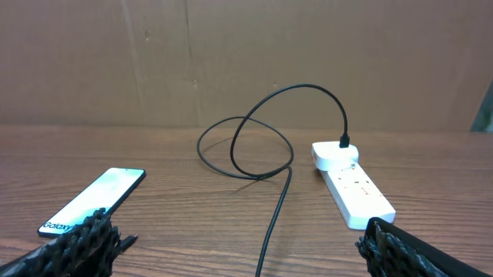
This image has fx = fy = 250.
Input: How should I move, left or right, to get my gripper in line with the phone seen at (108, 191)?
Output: Left.
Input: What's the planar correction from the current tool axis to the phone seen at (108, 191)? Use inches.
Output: Left 8.6 inches and down 6.8 inches.
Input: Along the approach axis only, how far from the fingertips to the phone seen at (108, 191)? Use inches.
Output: 10.0 inches.
